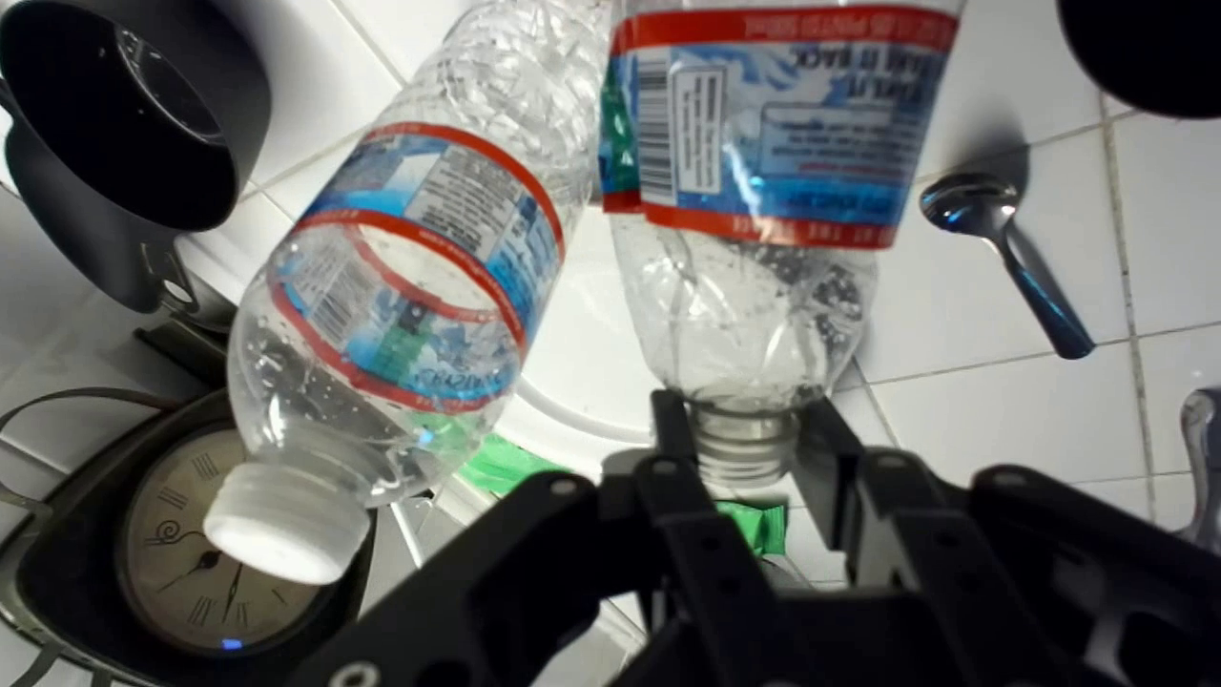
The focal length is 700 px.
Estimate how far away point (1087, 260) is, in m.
0.272
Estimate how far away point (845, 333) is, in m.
0.143
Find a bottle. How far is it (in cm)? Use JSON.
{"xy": [396, 297], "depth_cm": 14.7}
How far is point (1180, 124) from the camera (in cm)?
22.7
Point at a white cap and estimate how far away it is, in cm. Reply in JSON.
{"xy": [286, 523], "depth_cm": 12.9}
